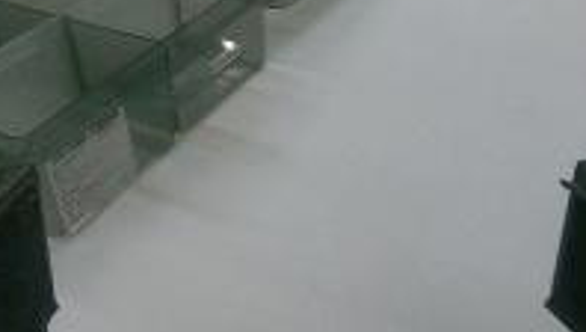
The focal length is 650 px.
Question: What's the distance from my viewpoint to the point at 477,291, in centimetres? Format: JSON
Answer: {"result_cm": 18.2}

Question: How far are the point at 199,244 and the point at 477,291 from each other, in centimetres? Format: JSON
Answer: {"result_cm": 8.4}

Question: Could you work out the distance between the point at 241,256 and the point at 436,268, in centimetres? Format: JSON
Answer: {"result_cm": 5.8}

Question: How far off is the point at 13,31 from whoever took this picture, in centimetres? Format: JSON
Answer: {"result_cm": 25.2}

Question: How far apart are the point at 13,31 and the point at 309,10 in real space, point to point, in centimetres? Format: JSON
Answer: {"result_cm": 14.0}

Question: Depth estimate for the point at 241,256, please. Use centimetres. Format: JSON
Answer: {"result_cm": 19.6}

Question: How far is the point at 300,194 from where the picture was taken, in centimetres? Format: JSON
Answer: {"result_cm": 21.8}

Question: Which is farther away in this picture, the point at 309,10 or the point at 436,268? Format: JSON
Answer: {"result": "point at 309,10"}

